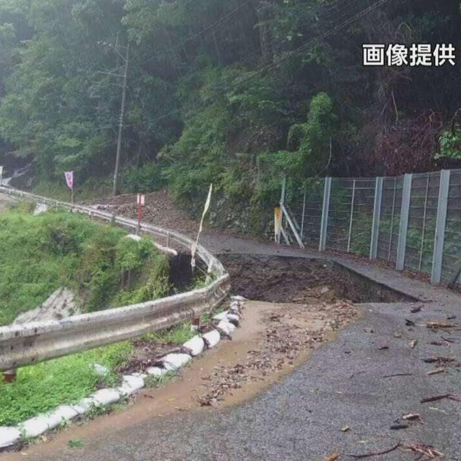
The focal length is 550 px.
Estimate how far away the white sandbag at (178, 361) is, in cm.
559.0
